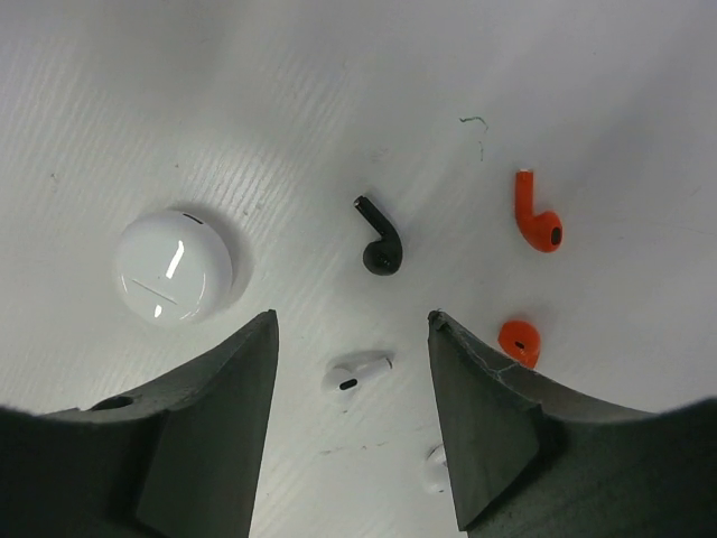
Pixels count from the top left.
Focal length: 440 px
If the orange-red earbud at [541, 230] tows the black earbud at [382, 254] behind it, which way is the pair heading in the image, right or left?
right
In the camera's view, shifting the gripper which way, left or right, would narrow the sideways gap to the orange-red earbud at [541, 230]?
right
